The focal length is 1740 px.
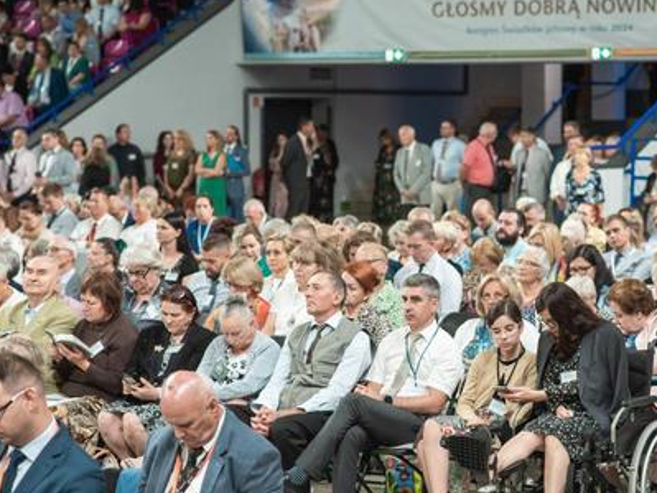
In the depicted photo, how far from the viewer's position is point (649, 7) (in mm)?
18774

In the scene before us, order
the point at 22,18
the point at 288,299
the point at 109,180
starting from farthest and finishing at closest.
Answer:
the point at 22,18
the point at 109,180
the point at 288,299

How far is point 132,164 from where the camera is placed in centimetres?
2038

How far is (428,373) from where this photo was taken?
8.41 m

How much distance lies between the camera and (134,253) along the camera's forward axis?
10.1 m

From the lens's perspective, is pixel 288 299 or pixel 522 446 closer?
pixel 522 446

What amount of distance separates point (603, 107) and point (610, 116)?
0.46 ft

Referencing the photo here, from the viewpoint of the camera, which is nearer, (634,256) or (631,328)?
(631,328)

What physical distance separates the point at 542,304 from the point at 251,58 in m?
14.4

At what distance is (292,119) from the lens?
23.1 m

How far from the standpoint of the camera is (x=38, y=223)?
13.4 metres

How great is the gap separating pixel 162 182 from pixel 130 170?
0.43 metres

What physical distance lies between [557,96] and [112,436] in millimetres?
15182

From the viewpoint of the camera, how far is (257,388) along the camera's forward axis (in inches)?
340

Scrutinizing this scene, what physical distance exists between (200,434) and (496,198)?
14552 millimetres

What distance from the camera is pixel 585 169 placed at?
50.9 feet

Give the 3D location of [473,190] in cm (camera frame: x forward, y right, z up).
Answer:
(1870, 156, 60)

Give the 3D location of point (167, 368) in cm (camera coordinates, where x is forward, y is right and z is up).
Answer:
(889, -82, -62)

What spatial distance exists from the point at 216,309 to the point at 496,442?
2.52 meters

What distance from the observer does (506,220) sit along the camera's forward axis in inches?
503

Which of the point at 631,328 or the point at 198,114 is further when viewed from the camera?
the point at 198,114

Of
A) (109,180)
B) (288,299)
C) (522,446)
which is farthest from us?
(109,180)

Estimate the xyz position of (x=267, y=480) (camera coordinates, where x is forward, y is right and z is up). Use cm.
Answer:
(564, -20, -76)
